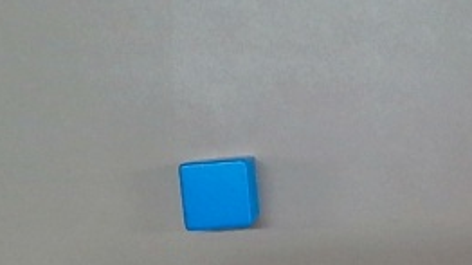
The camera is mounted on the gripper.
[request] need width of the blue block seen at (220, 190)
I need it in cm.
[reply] Around 5.3cm, I'd say.
